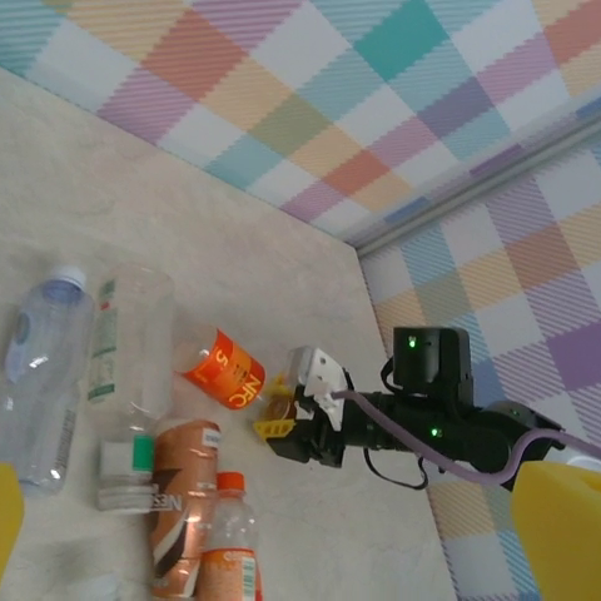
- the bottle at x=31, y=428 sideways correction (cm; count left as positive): 15.3
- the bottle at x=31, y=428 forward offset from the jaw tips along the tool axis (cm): 18.8
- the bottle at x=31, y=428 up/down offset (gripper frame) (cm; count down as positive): 14.6
